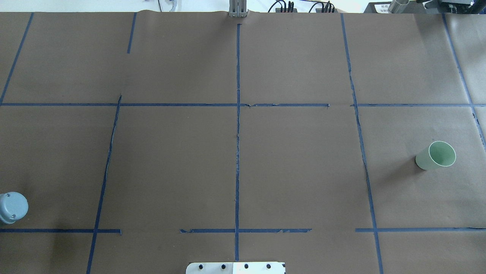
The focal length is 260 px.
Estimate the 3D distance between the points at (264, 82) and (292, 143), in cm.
24.2
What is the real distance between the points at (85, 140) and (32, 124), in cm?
18.9
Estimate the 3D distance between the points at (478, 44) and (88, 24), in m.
1.483
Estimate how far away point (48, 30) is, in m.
1.001
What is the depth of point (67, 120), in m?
0.867
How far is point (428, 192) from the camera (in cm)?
79.9
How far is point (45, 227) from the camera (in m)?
0.755
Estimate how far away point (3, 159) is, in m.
0.820
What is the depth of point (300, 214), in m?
0.773
